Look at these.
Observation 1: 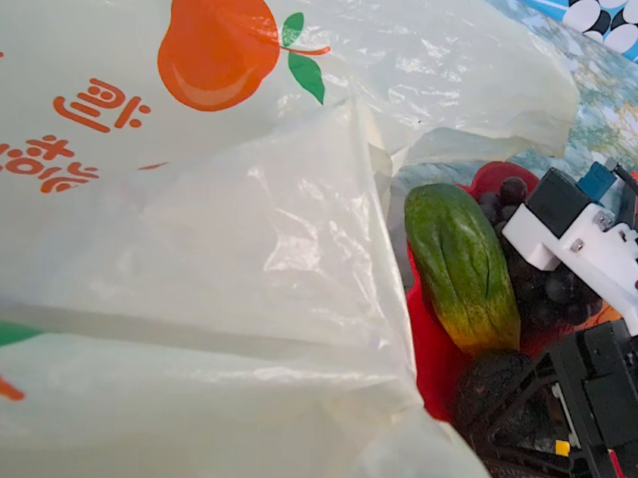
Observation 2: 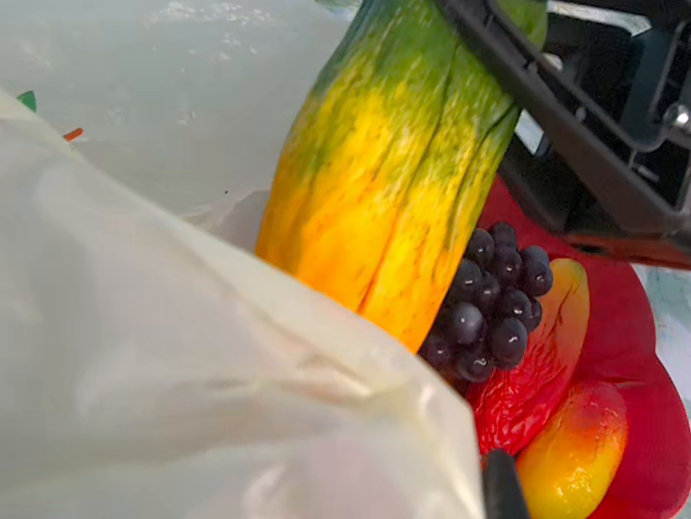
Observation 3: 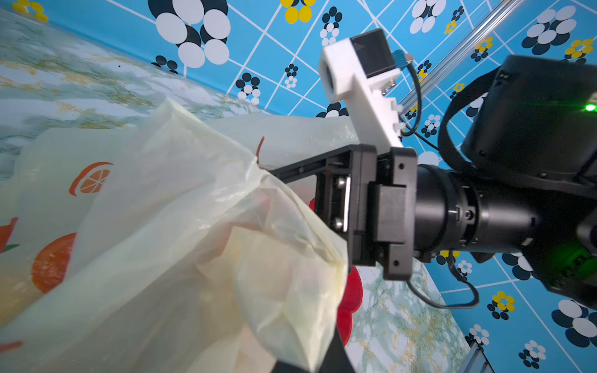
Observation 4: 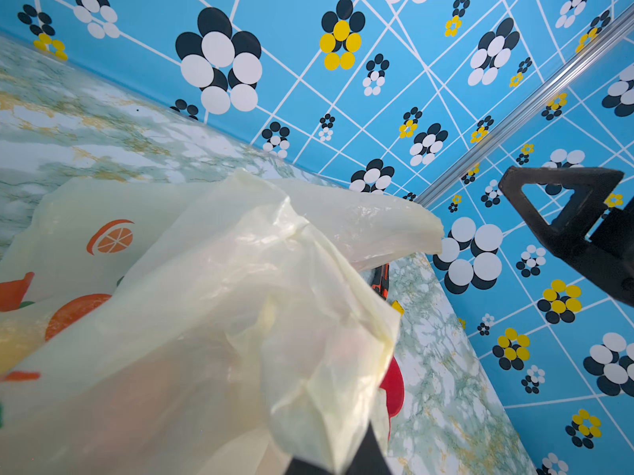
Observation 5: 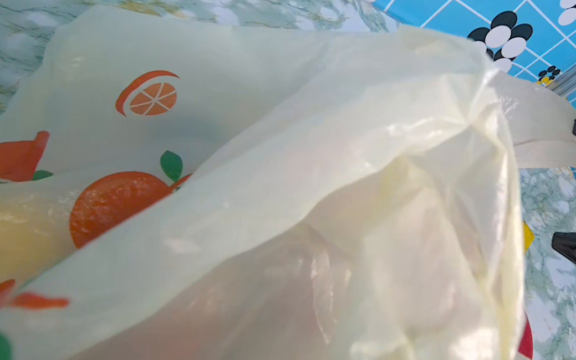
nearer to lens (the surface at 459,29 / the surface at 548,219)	the surface at 548,219
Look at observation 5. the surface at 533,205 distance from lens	0.547 m
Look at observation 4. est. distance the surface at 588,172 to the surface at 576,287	0.632 m
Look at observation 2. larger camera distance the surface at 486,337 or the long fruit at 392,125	the surface at 486,337
